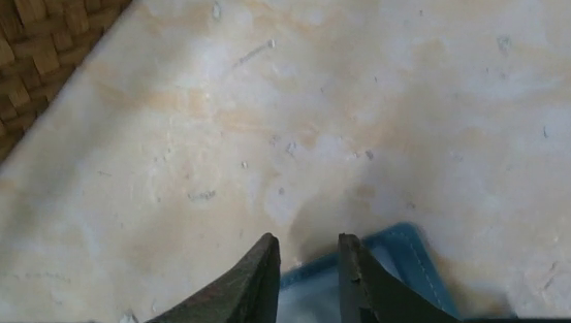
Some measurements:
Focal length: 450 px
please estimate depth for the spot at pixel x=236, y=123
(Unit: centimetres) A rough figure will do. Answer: 17 cm
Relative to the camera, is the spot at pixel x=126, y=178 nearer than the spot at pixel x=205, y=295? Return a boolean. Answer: false
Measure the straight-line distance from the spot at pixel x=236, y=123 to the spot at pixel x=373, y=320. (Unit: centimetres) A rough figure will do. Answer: 11 cm
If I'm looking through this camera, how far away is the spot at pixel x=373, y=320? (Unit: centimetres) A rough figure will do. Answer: 8 cm
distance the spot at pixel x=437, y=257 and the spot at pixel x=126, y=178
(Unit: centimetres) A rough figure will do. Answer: 12 cm
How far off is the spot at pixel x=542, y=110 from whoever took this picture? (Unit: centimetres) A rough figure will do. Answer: 13 cm
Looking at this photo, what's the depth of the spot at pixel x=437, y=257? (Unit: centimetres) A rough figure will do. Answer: 15 cm
